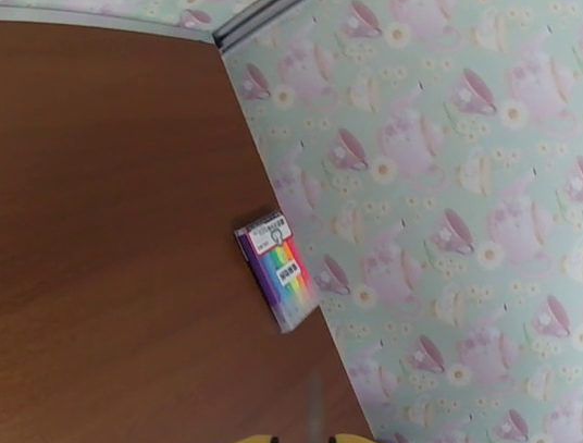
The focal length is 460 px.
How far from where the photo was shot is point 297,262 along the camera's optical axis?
600 mm

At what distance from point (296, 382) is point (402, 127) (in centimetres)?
36.3

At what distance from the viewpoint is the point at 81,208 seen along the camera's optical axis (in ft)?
1.25

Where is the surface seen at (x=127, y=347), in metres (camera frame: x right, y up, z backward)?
(-0.144, -0.110, -0.373)

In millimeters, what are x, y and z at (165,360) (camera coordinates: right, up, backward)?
(-117, -129, -402)

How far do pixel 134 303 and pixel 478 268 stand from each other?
441 millimetres

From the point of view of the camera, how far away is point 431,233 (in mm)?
614

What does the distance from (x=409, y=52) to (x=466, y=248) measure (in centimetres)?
27.8

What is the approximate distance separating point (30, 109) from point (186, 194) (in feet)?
0.66

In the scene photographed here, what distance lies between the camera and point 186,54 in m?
0.58

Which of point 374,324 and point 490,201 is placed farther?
point 374,324

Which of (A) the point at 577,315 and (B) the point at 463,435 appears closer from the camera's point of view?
(A) the point at 577,315

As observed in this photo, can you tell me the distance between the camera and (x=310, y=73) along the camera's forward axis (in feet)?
2.16

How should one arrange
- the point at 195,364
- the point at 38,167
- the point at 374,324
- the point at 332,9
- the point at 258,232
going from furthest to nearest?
1. the point at 374,324
2. the point at 332,9
3. the point at 258,232
4. the point at 195,364
5. the point at 38,167

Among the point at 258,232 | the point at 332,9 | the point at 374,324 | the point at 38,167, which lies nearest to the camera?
the point at 38,167

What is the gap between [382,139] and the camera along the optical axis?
0.63 m

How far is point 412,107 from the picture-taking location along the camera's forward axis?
0.60 metres

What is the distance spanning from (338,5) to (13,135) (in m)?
0.48

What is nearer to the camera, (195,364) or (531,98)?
(195,364)

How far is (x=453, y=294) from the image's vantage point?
61.2cm

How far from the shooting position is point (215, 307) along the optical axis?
47.8cm

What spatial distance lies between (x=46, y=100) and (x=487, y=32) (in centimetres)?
53.0

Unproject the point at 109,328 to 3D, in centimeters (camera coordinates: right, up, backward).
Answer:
(-15.7, -9.1, -36.5)
